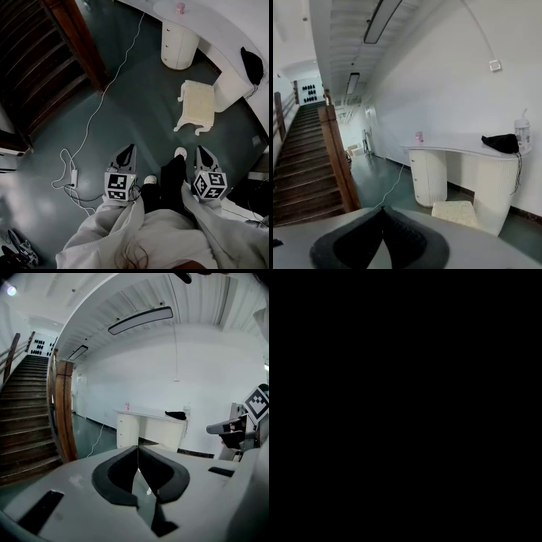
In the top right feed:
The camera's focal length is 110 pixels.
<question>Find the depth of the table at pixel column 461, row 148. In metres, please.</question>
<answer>Around 0.726 metres.</answer>
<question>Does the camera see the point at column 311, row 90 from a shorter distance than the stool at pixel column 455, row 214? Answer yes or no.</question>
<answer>no</answer>
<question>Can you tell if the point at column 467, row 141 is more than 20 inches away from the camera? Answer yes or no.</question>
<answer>yes</answer>
